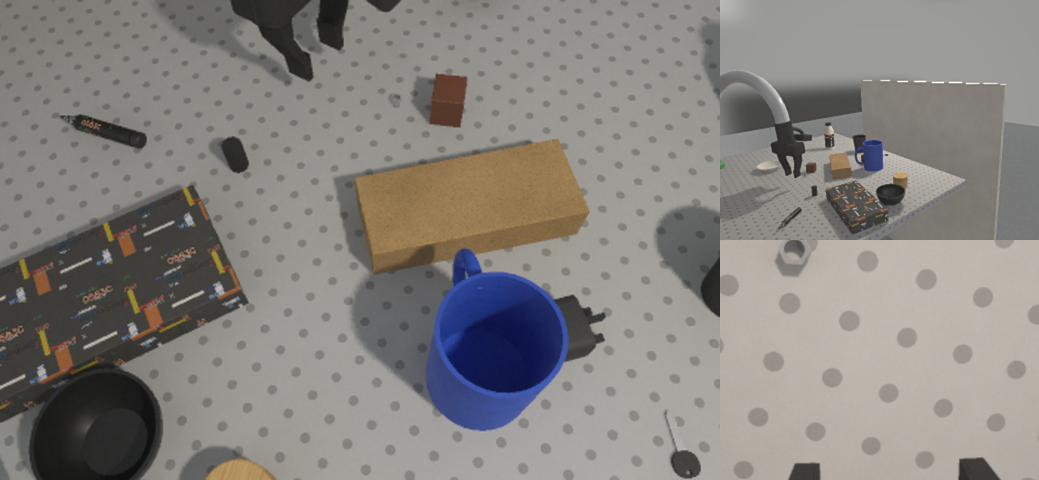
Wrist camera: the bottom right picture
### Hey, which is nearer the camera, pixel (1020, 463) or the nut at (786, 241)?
nut at (786, 241)

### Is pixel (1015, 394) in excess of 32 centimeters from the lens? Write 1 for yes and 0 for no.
0

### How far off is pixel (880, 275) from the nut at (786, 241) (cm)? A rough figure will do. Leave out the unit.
3

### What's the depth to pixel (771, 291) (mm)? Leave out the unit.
141

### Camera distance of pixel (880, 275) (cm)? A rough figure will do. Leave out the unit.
14

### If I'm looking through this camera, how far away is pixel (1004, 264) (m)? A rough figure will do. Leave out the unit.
0.15

